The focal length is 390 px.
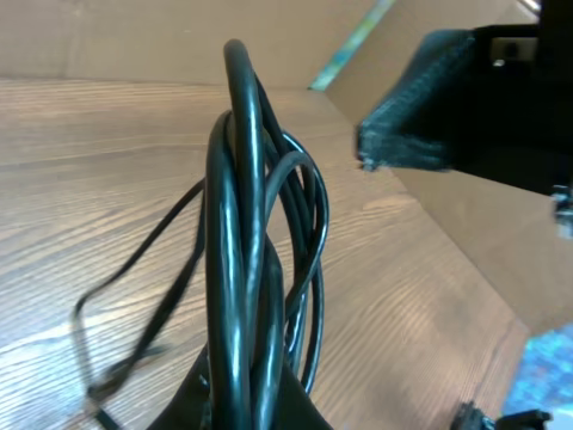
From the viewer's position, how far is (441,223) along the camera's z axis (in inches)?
40.51

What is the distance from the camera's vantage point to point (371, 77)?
3.483 feet

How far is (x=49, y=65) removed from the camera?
0.546 metres

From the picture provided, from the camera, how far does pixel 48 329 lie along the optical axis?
357 mm

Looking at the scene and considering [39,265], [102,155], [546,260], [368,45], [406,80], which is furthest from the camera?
[368,45]

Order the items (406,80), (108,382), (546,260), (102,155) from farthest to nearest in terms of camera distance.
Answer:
(546,260) > (102,155) > (108,382) > (406,80)

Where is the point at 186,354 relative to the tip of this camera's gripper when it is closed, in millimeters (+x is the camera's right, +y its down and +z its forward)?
(-102, 122, 331)

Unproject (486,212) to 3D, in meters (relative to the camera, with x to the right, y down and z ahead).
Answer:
(0.468, -0.007, 0.958)

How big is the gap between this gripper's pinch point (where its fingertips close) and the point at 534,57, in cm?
16.7

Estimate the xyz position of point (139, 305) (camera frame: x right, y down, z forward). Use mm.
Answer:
(-168, 103, 428)

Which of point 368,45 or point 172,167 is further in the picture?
point 368,45

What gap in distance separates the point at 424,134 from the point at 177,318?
1.192 ft

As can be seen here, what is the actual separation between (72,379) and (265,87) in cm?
78.4

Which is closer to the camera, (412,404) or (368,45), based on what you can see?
(412,404)

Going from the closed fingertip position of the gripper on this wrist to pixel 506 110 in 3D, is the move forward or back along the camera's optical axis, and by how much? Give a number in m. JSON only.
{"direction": "forward", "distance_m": 0.092}

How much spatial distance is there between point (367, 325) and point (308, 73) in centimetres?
69.4

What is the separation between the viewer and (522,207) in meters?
0.914

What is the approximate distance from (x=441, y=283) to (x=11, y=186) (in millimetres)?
793

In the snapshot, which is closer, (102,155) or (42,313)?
(42,313)

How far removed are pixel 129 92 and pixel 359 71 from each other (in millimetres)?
660

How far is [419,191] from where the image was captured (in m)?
1.040

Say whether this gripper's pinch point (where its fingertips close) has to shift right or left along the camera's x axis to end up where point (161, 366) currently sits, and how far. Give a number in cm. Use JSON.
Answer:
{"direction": "left", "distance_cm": 12.3}

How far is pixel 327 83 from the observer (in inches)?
44.88

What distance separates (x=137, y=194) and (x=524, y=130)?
46.3cm

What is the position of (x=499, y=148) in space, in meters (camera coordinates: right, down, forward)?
(0.099, -0.031, 0.191)

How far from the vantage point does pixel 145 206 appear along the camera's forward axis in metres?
0.517

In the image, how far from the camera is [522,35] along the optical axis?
0.181 m
